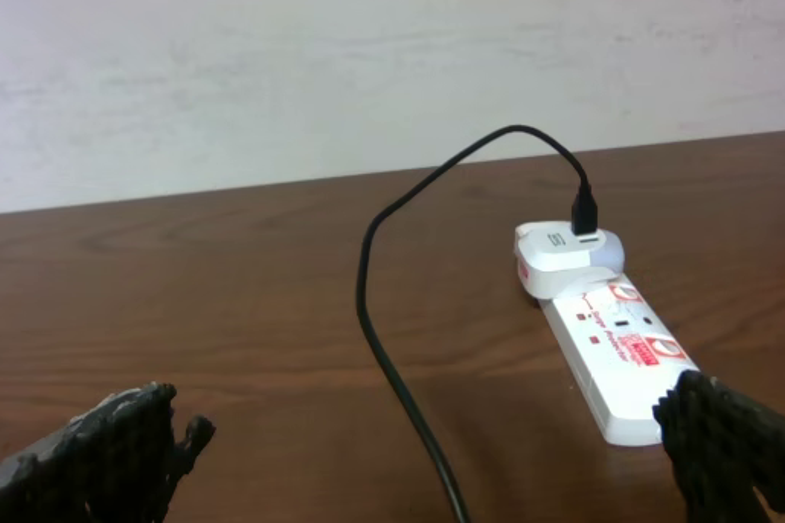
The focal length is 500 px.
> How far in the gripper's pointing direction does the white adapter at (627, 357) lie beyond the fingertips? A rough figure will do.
Approx. 17 centimeters
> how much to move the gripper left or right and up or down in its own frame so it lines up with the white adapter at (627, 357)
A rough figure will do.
Right: 13 centimeters and down: 11 centimeters
